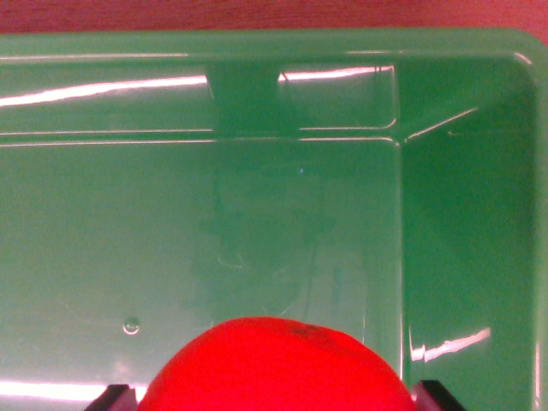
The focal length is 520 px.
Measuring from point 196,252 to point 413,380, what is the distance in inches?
6.34

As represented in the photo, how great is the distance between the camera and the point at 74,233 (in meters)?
0.328

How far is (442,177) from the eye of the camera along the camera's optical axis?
0.279 meters

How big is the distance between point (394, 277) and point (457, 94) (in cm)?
13.7

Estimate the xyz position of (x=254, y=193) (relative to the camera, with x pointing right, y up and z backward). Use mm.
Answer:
(-15, 12, -328)

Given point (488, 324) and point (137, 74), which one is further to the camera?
point (488, 324)

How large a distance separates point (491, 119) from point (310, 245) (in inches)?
5.52

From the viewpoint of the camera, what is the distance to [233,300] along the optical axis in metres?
0.334

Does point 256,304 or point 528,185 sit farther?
point 256,304

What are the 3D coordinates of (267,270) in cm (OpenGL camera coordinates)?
(-0.7, -3.7, -33.3)

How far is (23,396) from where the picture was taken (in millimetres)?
336

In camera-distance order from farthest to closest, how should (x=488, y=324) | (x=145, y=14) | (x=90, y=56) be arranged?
(x=145, y=14)
(x=488, y=324)
(x=90, y=56)

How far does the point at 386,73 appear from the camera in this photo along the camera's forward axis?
8.56 inches

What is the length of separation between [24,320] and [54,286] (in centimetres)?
2.9

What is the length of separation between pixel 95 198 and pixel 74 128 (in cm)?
4.3

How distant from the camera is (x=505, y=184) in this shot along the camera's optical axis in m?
0.223

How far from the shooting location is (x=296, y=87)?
0.788 ft

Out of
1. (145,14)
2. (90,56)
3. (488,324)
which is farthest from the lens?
(145,14)

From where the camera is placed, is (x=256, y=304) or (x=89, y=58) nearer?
(x=89, y=58)

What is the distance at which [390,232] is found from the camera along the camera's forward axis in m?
0.332

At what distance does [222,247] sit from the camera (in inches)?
13.03

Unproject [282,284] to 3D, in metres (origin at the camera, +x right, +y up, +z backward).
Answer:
(0.003, -0.047, -0.334)

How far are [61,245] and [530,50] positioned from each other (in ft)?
0.906
